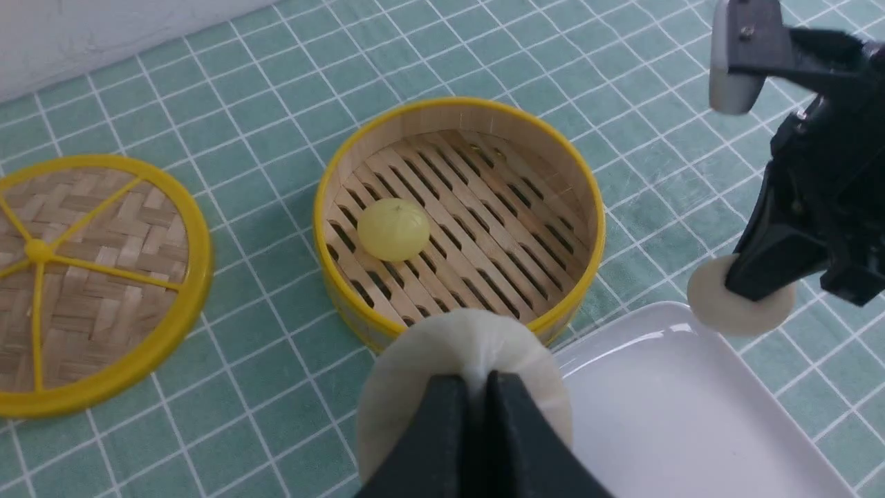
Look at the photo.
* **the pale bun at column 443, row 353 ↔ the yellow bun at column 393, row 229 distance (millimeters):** 359
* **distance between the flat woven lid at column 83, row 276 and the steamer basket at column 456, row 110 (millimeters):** 323
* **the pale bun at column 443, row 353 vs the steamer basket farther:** steamer basket
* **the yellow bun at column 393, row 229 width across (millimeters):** 57
